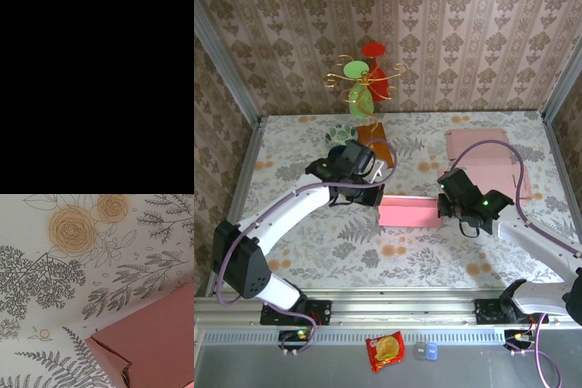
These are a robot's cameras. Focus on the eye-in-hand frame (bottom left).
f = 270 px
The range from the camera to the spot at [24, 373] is 23.7 cm.
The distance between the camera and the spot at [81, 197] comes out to 24.6 cm.
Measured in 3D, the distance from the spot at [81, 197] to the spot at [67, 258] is 5.5 cm.
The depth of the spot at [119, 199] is 24.9 cm.
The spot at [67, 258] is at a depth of 24.4 cm.
